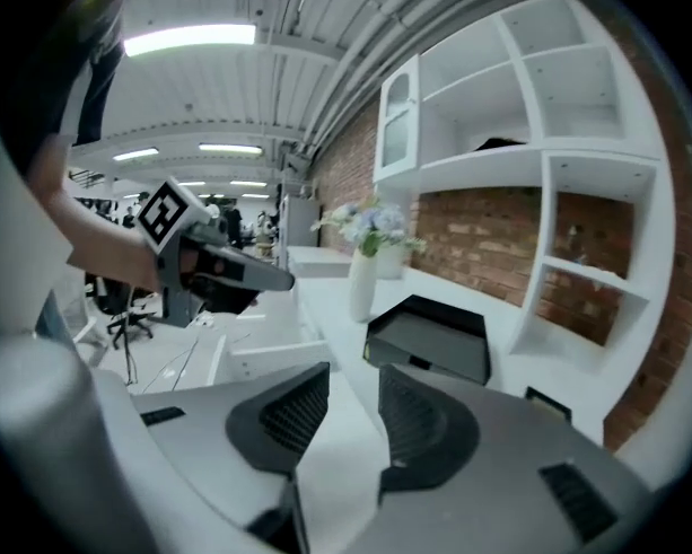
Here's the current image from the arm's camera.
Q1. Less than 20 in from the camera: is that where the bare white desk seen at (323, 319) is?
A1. Yes

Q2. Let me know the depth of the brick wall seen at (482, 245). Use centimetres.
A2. 58.7 cm

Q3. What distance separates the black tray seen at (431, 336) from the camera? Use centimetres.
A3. 28.4 cm

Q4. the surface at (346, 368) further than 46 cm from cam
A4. No

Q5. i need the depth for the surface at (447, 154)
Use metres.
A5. 0.563 m

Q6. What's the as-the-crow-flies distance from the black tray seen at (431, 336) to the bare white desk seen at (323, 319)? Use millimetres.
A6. 263 mm

